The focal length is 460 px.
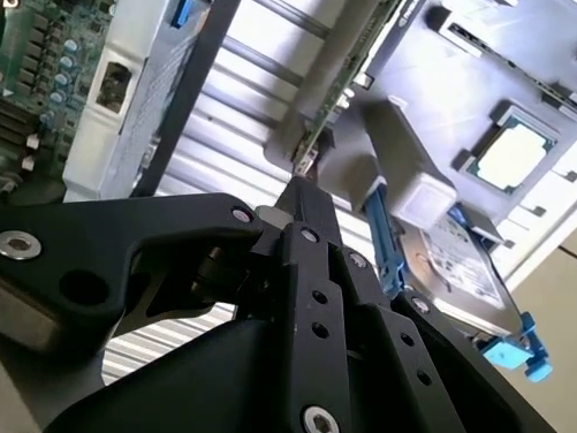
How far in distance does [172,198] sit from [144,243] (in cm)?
1.9

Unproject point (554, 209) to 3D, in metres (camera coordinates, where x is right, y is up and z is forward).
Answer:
(0.238, 0.007, 0.404)

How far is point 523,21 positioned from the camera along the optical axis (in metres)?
0.319

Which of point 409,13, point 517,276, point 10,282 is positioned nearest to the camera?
point 10,282

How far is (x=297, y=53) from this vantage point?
33.6cm

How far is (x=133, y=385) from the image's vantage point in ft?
0.206

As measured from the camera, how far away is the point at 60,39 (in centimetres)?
31.2

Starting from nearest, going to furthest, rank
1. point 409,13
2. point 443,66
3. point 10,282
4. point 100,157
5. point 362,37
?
point 10,282 < point 100,157 < point 409,13 < point 362,37 < point 443,66

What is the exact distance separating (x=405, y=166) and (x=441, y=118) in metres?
0.123

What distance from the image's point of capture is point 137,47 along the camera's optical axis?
17.2 centimetres

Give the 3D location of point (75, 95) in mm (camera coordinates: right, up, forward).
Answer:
(-156, 89, 332)

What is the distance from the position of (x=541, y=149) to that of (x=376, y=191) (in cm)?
13.4

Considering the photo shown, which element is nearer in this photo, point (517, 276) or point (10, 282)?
point (10, 282)

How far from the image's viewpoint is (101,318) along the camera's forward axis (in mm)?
66

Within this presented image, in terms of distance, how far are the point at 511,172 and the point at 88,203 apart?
352 millimetres

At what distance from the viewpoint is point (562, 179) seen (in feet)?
1.274

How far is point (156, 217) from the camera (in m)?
0.093

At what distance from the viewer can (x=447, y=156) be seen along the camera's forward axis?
0.370 metres

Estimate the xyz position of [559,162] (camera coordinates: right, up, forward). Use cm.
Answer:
(22.7, 4.5, 38.0)

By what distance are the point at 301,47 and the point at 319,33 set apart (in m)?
0.016

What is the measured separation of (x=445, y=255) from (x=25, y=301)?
0.964 feet

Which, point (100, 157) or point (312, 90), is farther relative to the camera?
point (312, 90)
